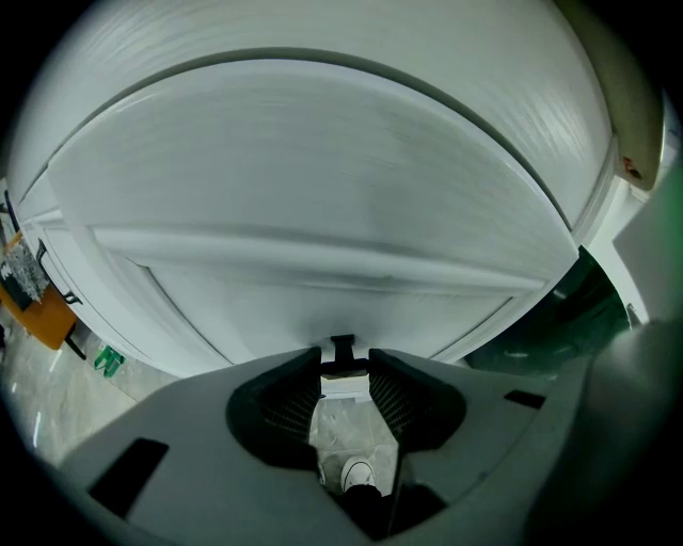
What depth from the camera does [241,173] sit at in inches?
1.39

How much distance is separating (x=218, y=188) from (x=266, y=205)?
15 mm

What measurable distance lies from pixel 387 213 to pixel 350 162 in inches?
0.77

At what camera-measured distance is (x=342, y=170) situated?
38mm

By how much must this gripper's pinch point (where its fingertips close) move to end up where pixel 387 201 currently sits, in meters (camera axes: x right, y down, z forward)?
(0.006, -0.074, -0.065)

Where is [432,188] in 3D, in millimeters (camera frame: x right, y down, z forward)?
(28, -25, 42)

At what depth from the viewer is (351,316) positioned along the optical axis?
0.09m

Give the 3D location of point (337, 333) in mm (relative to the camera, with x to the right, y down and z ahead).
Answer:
(-2, 40, 98)

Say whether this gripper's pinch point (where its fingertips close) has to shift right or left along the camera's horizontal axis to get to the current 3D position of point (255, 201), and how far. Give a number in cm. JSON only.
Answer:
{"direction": "left", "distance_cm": 3.3}

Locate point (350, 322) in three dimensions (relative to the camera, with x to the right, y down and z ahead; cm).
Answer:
(0.5, 3.1, 9.2)

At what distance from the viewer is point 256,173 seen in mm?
36

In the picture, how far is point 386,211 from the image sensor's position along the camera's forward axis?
48 mm

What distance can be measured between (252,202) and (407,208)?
47 mm

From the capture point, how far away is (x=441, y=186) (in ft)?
0.14

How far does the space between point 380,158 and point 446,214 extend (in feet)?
0.10

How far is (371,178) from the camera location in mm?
40

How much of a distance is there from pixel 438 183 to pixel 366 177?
2.3cm

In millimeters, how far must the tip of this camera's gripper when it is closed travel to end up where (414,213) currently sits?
96

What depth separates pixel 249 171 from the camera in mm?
35

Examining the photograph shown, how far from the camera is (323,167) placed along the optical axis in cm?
3.7
